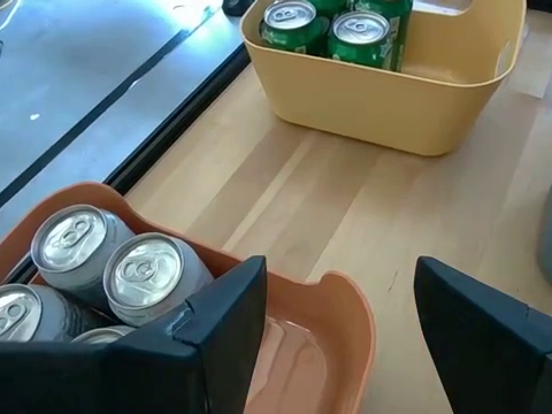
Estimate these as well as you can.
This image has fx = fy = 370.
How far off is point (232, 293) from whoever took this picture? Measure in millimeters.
80 mm.
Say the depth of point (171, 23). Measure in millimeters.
2211 mm.
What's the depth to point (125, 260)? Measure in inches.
10.2 in.
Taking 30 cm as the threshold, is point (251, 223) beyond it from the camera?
Yes.
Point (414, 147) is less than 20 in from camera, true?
Yes.
